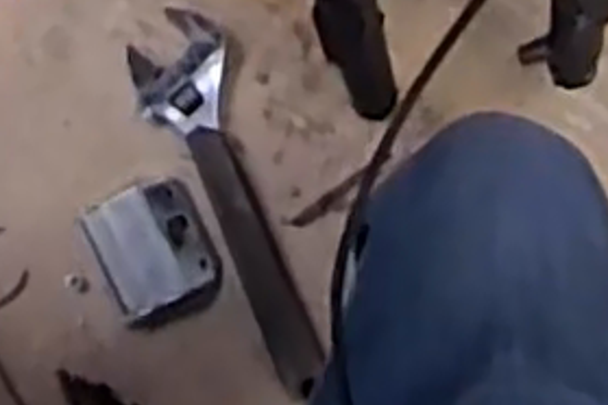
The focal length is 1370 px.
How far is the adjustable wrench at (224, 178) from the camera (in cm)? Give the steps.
Edges: (177, 6), (290, 394)
Actual span parallel to the image plane ~ 28.6 cm
Span in the image = sqrt((290 - 177)**2 + (394 - 6)**2) = 404 px
Distance = focal length * actual span / span in the image = 1370 * 28.6 / 404 = 97.0 cm
